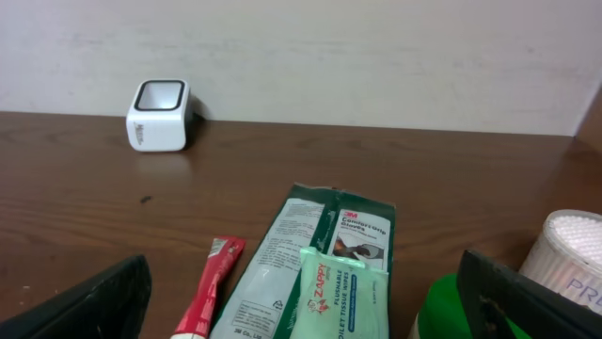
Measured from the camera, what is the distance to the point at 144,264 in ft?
0.311

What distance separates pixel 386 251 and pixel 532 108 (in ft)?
1.613

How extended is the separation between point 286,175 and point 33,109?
1.897 ft

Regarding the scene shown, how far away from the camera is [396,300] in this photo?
275mm

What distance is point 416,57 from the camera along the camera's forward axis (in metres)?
0.539

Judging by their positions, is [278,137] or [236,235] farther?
[278,137]

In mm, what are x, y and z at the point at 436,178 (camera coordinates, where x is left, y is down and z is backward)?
(-206, 15, -453)

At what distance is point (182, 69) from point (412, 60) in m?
0.421

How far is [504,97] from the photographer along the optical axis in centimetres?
57.2

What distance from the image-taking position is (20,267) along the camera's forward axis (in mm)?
290

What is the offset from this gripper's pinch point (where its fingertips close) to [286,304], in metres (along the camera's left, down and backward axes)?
(0.010, 0.078, -0.157)

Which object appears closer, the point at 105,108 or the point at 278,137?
the point at 278,137

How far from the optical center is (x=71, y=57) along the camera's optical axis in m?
0.569

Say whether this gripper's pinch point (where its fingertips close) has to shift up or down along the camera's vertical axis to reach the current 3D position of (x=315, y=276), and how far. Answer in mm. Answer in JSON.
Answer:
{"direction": "down", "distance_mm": 53}

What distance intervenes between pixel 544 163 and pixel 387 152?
262mm

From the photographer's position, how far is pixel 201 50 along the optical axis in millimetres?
551

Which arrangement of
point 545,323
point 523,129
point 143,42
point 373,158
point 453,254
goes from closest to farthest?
point 545,323
point 453,254
point 373,158
point 143,42
point 523,129

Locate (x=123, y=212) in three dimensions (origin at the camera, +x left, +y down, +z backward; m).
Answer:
(0.209, 0.053, -0.364)

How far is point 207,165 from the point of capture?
46.1 centimetres

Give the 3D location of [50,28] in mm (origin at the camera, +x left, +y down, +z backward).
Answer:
(446, -251, -544)

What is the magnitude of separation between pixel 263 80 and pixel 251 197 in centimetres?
26.8

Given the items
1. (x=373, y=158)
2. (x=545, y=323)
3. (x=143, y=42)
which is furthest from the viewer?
(x=143, y=42)

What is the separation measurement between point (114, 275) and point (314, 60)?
0.526m

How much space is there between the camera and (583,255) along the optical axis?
0.220 meters

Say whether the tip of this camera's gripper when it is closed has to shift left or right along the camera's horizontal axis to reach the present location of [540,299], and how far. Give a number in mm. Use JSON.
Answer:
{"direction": "right", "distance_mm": 51}

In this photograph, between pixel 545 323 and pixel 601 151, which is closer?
pixel 545 323

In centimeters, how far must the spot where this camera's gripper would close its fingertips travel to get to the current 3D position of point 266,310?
17.4
